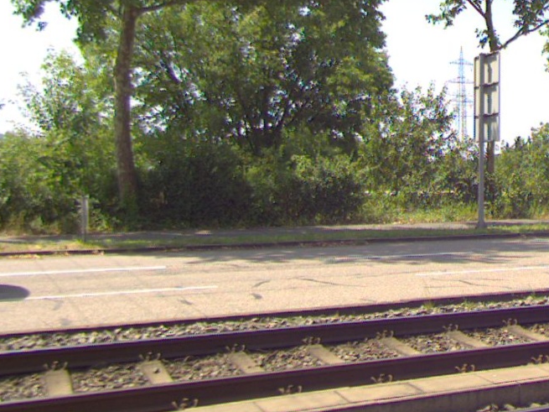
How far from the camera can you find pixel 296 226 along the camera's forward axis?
22.5 m

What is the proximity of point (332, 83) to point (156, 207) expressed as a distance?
36.4m

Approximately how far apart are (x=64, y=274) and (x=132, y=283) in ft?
6.08

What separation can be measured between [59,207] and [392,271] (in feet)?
14.8

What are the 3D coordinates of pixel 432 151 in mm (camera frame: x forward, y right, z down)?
(30789, 5912, -1952)

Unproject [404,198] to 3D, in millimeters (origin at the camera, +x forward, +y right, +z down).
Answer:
(28365, 4438, -242)

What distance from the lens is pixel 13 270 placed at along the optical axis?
13749mm

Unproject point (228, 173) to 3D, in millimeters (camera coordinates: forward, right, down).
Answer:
(25150, -1257, -939)

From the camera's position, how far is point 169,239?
61.4 ft

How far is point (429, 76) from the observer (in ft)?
99.8

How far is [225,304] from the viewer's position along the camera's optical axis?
9.22 m

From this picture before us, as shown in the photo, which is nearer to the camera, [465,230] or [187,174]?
[465,230]

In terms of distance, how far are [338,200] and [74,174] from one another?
1487cm

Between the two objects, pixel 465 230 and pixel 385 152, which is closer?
pixel 465 230

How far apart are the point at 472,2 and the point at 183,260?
684 inches

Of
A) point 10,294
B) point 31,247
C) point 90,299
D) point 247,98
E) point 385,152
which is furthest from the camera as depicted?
point 247,98

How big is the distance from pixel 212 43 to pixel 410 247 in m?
39.7

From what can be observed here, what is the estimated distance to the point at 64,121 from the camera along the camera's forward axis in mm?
11852

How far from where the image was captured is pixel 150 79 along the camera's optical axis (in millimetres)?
59668

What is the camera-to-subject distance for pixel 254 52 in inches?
2535

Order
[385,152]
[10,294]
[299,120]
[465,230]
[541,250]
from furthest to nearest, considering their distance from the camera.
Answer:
[299,120]
[385,152]
[465,230]
[541,250]
[10,294]

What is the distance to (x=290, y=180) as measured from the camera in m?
26.0

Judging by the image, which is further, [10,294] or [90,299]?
[10,294]
